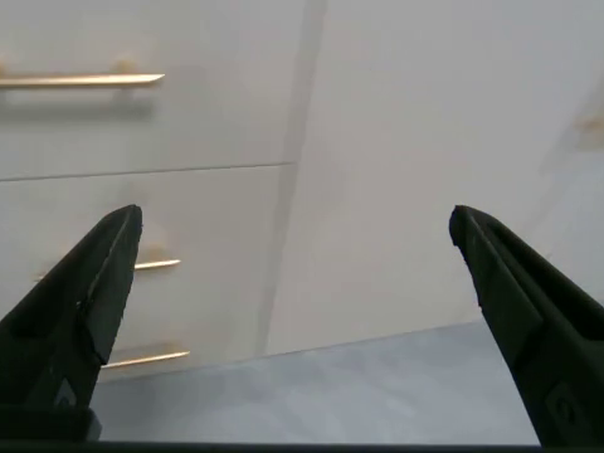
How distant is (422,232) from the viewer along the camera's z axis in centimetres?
55.6

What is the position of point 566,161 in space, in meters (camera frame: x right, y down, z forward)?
(0.335, -0.082, 0.545)

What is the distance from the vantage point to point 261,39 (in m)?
0.31

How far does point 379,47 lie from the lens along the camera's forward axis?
1.142 feet

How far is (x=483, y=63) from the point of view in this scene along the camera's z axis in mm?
391

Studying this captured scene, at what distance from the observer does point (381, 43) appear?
0.35 metres

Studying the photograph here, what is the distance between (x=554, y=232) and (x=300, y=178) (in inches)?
18.63

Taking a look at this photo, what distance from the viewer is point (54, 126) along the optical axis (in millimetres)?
306

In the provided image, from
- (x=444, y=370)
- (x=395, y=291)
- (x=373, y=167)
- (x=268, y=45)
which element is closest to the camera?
(x=268, y=45)

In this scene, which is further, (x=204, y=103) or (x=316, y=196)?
(x=316, y=196)

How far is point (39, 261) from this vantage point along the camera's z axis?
394 millimetres

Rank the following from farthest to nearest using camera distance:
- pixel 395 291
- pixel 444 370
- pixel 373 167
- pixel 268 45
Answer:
pixel 444 370 → pixel 395 291 → pixel 373 167 → pixel 268 45

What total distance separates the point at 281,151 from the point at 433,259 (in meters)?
0.33

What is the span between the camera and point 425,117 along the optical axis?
0.42 metres

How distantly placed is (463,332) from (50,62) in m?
0.94

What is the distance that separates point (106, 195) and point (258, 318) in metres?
0.30

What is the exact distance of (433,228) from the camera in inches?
22.04

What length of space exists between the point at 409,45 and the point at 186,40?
18.6 centimetres

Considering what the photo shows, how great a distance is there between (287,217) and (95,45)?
0.25 meters

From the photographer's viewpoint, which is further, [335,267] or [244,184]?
[335,267]

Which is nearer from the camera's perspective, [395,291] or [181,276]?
[181,276]

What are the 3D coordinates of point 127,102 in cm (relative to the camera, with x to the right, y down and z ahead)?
(-13.8, -9.8, 31.3)

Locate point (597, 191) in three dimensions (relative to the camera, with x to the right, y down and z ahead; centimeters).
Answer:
(42.5, -5.0, 62.4)
